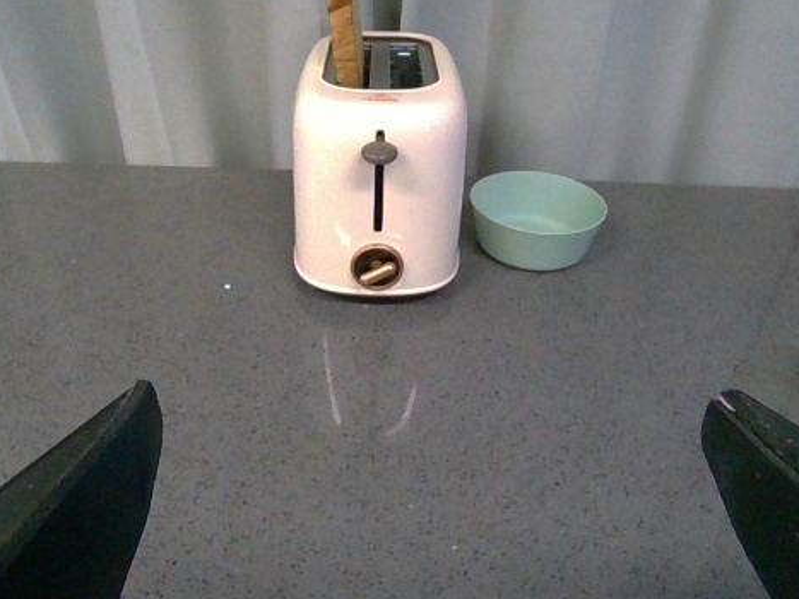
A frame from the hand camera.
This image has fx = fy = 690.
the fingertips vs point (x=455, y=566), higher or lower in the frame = higher
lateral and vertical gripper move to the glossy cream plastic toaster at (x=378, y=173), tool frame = 0.1 cm right; 11.0 cm down
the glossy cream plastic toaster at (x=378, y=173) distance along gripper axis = 36.1 cm
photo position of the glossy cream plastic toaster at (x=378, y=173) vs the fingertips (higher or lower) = higher
